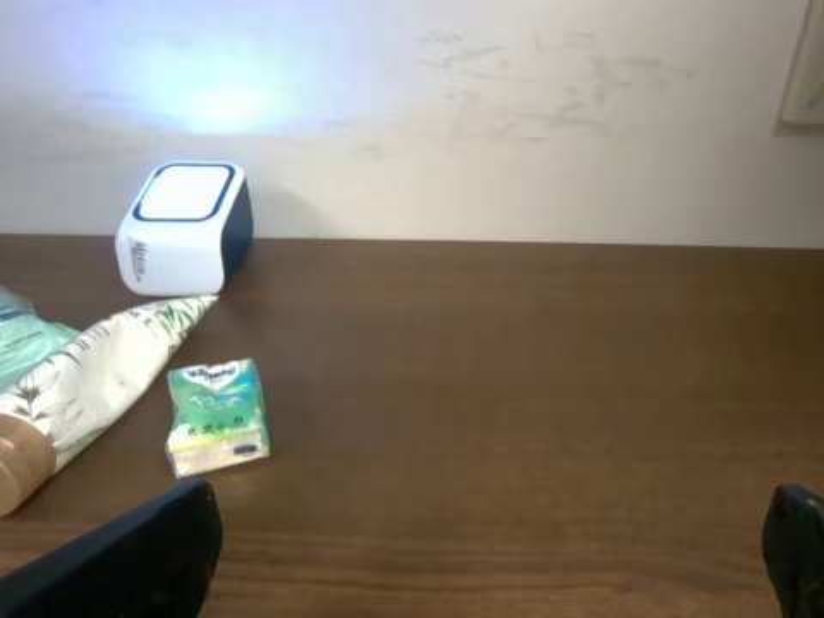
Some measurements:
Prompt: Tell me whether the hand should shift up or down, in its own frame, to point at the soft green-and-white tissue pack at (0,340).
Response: Down

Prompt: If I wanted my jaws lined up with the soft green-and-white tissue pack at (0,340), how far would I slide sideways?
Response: Left by 32.7 centimeters

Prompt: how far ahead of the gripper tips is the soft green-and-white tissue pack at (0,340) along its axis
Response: About 25.0 centimeters

